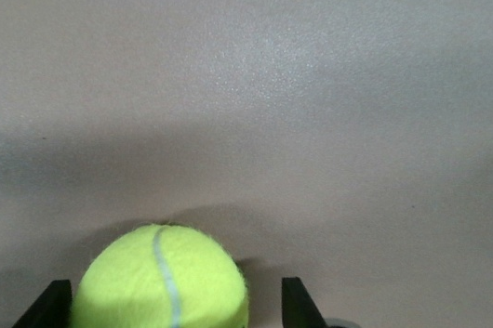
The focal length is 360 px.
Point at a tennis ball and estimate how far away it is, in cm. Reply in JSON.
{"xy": [160, 308], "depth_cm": 11.8}
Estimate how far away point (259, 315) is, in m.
0.17
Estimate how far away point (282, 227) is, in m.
0.17
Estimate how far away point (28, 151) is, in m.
0.16
